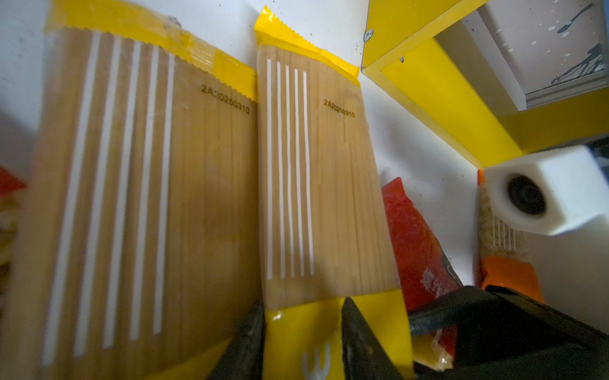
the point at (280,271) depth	0.09 metres
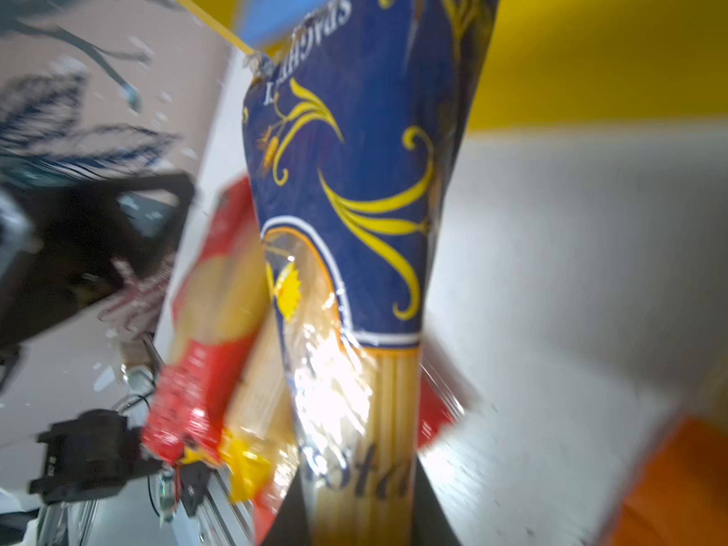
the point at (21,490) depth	0.31 metres
